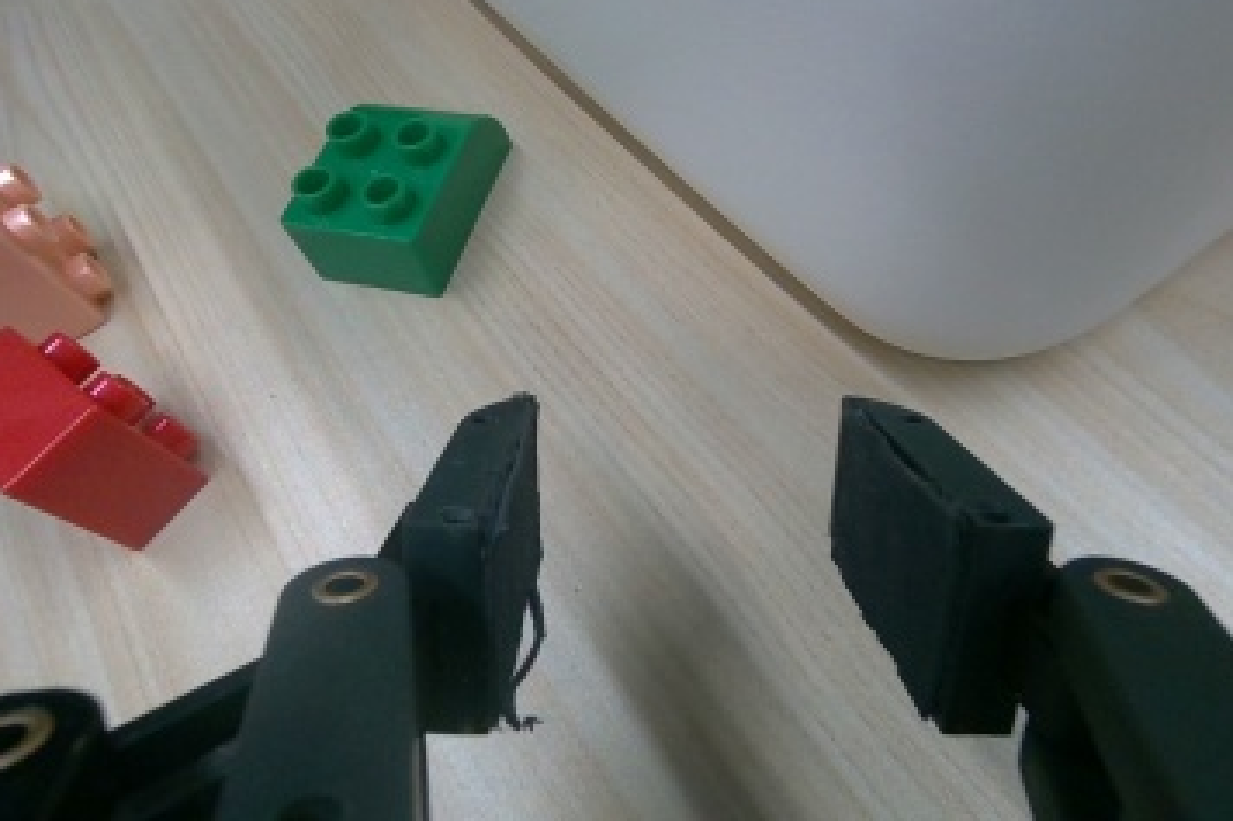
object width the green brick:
3.6 cm
